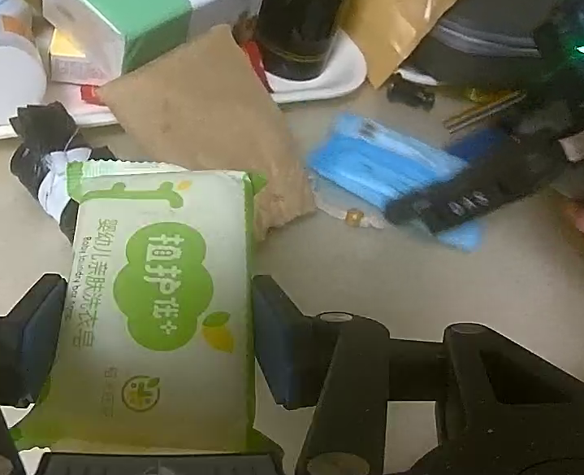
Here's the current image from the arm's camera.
**Estimate depth: the blue packet at 375,162.**
403 millimetres

**Distance of the grey zip case at 479,38 from the lens?**
448 millimetres

**300 millimetres: is the green wipes pack at 164,298 farther than that from the camera?**
No

**What's the range from the camera to pixel 583,119?**
289 millimetres

**What depth does the camera see pixel 359,404 at?**
82 millimetres

**How far is pixel 32,8 from me, looking through this camera?**
365 millimetres

**From where this photo was taken, how far away is pixel 296,28?**
429 millimetres

**Judge whether pixel 453,89 lies more than 800 millimetres away from the camera.**
No

